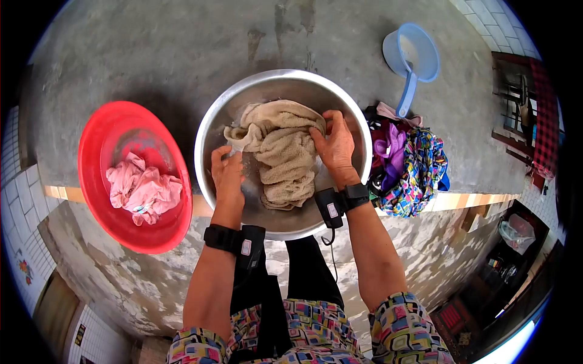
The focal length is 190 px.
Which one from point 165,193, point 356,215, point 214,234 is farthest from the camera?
point 165,193

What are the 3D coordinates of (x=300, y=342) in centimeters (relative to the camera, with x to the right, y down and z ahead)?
(2.7, 28.6, 25.1)

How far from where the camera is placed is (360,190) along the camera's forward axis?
0.950ft

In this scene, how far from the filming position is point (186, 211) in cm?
33.8

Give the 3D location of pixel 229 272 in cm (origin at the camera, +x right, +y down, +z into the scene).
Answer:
(-8.8, 13.5, 26.2)

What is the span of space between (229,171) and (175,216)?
242mm

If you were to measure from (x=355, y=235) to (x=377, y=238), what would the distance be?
0.041m

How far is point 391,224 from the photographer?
3.892 feet

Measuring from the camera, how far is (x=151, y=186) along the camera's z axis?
13.77 inches

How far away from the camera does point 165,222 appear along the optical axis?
0.401m

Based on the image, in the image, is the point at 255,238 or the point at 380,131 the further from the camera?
the point at 380,131

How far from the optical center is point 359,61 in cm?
35.7

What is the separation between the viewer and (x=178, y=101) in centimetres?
34.5

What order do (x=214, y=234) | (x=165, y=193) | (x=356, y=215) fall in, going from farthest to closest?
(x=165, y=193) > (x=356, y=215) > (x=214, y=234)

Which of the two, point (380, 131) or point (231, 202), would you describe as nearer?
point (231, 202)

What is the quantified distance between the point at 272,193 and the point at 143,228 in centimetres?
37.5

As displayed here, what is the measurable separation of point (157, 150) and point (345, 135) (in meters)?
0.415

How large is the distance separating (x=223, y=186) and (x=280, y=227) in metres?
0.187

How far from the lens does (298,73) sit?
10.85 inches

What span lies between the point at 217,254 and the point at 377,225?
10.09 inches

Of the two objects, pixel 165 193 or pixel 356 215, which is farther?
pixel 165 193

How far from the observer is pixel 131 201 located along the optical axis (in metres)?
0.327

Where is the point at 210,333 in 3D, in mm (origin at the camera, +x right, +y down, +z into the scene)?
(-104, 203, 182)
